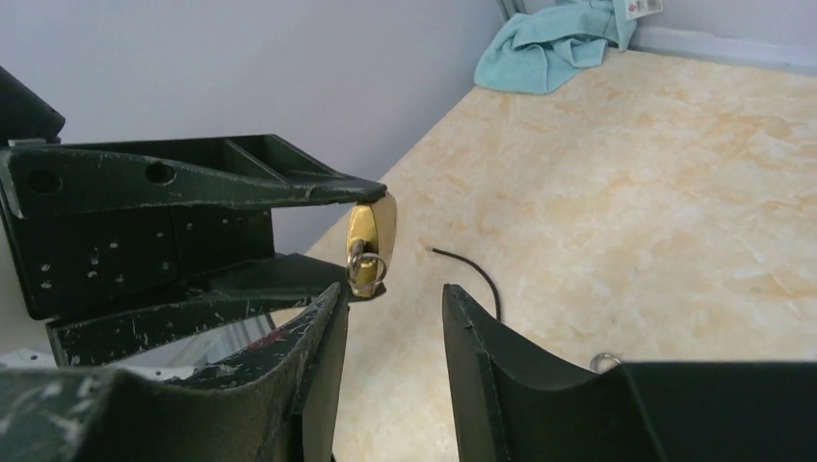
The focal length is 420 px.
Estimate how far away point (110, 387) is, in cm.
3.2
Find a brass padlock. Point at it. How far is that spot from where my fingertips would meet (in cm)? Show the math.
Where the fingertips would meet: pixel (397, 291), depth ≈ 14.9 cm
Brass padlock: pixel (373, 220), depth ≈ 15.5 cm
Ahead = object depth - fingertip depth = 15.5 - 14.9 = 0.6 cm
Right of the fingertips ≈ -0.9 cm
Down from the fingertips ≈ -2.5 cm
Distance = √(ahead² + right² + down²) = √(0.6² + (-0.9)² + (-2.5)²) = 2.7 cm
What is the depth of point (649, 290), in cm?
42.5
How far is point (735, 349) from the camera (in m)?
0.361
